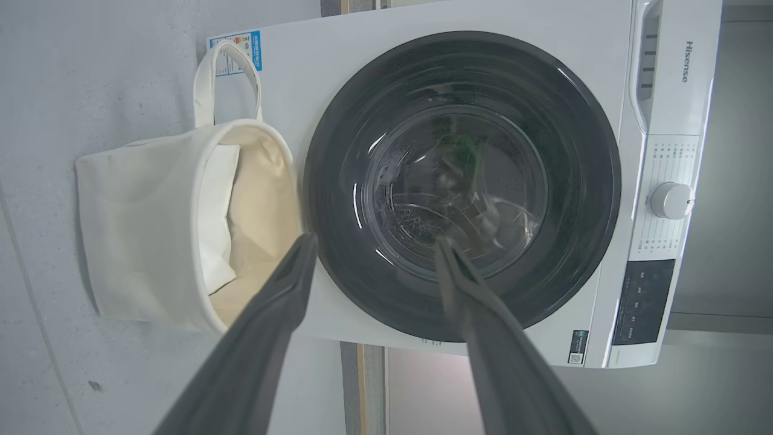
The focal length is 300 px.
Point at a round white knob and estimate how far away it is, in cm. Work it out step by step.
Pixel: (670, 199)
Opposite edges: (650, 196), (688, 203)
Size in pixels = √((688 - 650)² + (203 - 196)²) = 39 px
Actual size ≈ 5.5 cm
Distance = focal length · actual size / size in pixels = 300 · 5.5 / 39 = 42.3 cm
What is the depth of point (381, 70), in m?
0.430
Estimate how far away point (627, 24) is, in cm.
40.0
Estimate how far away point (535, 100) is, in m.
0.426
